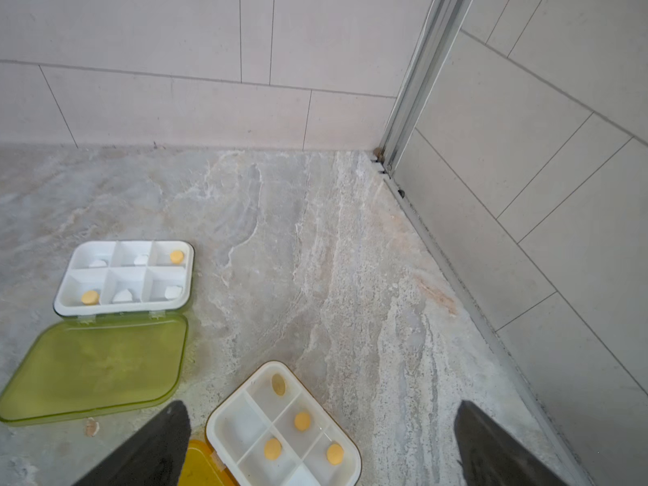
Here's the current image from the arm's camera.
**Tell me how far into the scene the yellow-green pillbox at (125, 277) sits, measured from the camera. [cm]**
22.4

**Tell me how much more distant pixel (545, 223) is than pixel (335, 372). [cm]**
4.8

**What's the camera's distance to pixel (561, 158) (cm)?**
26.4

**Estimate the distance that separates the yellow-green pillbox at (125, 277) and pixel (589, 179). [cm]**
40.4

**Which one is less deep in the scene, pixel (142, 283) or pixel (132, 42)?**
pixel (142, 283)

**Give me the range from the camera to pixel (248, 322). [cm]**
24.3

**How much distance separates the camera from pixel (589, 179) (cm)?**
24.5

